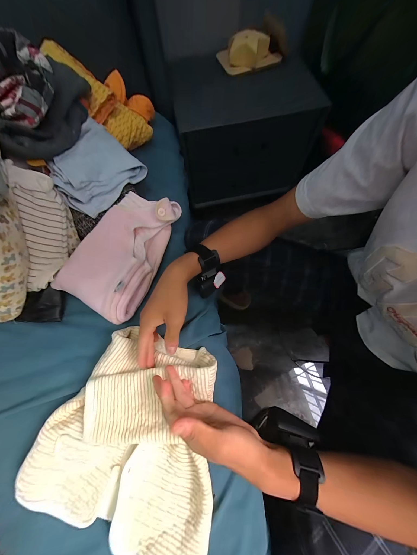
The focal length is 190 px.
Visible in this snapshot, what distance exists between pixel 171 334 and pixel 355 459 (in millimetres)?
303

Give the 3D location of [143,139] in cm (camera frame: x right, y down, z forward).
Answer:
(-17.6, -37.7, 51.1)

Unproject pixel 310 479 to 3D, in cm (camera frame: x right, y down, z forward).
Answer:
(11.9, 23.7, 22.0)

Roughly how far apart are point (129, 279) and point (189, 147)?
0.56m

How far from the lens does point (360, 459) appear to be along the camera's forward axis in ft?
0.85

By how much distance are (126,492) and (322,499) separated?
0.26 m

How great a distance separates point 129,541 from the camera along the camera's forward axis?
25.2cm

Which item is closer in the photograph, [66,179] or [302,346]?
[66,179]

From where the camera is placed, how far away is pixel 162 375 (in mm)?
295

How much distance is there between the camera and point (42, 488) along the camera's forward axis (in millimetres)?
271

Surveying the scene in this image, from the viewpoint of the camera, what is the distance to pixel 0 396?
0.34 meters

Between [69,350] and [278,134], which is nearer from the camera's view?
[69,350]

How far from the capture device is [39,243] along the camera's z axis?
1.074 feet

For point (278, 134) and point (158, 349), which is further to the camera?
point (278, 134)

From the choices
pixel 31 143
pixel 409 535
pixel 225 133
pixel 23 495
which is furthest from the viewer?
pixel 225 133

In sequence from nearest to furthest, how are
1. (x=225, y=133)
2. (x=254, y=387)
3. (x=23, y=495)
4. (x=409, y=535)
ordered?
(x=409, y=535) < (x=23, y=495) < (x=225, y=133) < (x=254, y=387)

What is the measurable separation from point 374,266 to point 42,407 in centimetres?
57.7

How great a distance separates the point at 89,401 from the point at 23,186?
1.163 feet

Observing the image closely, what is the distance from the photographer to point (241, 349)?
2.650ft

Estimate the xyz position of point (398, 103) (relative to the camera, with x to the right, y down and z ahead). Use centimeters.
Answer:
(19.5, -17.9, 19.3)

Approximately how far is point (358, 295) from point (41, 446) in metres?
0.59

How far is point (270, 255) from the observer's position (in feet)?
1.32

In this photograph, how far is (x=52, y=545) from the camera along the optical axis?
0.886ft
